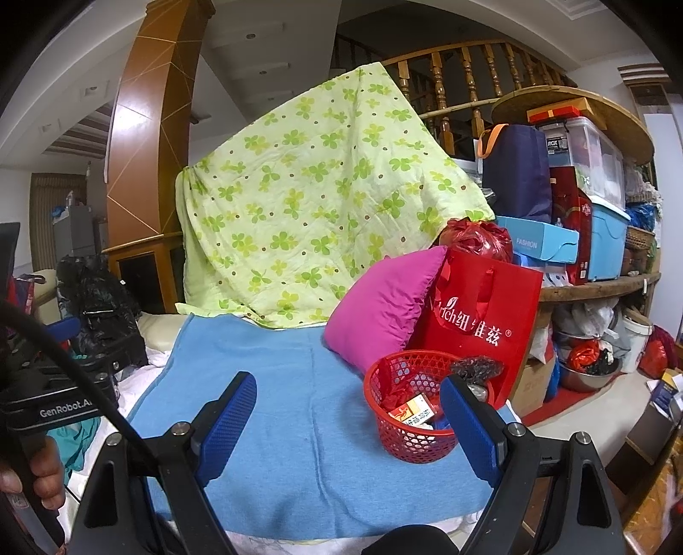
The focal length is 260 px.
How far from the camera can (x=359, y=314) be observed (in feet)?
2.33

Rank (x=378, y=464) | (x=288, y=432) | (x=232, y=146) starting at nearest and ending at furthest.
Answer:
(x=378, y=464), (x=288, y=432), (x=232, y=146)

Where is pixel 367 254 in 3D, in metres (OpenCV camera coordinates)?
(0.095, -0.191, 1.104)

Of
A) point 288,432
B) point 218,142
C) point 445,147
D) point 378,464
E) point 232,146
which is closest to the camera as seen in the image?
point 378,464

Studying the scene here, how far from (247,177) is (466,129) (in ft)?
5.10

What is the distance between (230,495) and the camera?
33.2 centimetres

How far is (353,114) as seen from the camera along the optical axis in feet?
3.62

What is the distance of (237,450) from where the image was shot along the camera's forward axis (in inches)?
17.39

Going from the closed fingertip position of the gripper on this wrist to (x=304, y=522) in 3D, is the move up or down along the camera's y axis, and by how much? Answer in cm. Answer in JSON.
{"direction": "down", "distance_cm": 31.9}

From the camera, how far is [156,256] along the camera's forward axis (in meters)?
1.03

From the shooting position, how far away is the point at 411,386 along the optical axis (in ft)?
1.80

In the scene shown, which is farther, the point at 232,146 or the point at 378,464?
the point at 232,146

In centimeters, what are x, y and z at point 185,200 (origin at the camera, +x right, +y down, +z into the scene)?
(-83.5, -51.7, 111.9)

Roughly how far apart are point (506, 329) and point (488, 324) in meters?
0.05

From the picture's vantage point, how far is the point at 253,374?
0.72 m

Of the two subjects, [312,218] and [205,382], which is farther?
[312,218]

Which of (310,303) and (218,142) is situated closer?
(310,303)

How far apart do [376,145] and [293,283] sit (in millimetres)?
746

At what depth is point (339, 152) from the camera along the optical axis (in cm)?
119.7

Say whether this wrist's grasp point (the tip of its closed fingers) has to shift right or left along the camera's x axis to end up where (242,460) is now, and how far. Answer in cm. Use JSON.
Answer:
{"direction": "left", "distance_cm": 20.5}

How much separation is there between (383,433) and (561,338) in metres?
1.16

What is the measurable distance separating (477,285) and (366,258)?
2.106 ft

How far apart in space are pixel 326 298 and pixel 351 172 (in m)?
0.60

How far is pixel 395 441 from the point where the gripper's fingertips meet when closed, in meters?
0.36

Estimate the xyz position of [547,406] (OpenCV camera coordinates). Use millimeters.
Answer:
(991, 524, 924)

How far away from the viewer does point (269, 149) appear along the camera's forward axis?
1.17m

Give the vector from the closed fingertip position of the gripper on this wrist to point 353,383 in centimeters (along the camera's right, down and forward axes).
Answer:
(2.0, 18.4, 53.5)
